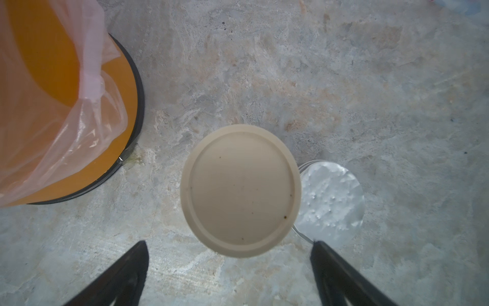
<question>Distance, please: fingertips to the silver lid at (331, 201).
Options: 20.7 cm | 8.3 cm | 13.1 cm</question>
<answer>13.1 cm</answer>
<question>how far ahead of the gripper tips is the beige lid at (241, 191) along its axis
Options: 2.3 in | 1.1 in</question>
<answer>1.1 in</answer>
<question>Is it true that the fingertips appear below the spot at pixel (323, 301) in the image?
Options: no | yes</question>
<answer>no</answer>
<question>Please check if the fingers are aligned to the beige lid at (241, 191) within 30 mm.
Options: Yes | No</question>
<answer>Yes</answer>
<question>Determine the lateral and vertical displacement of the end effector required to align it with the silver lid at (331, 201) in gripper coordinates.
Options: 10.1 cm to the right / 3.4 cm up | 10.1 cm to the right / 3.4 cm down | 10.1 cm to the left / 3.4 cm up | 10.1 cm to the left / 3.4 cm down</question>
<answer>10.1 cm to the right / 3.4 cm down</answer>
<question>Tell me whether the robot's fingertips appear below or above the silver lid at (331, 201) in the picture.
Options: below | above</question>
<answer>below</answer>
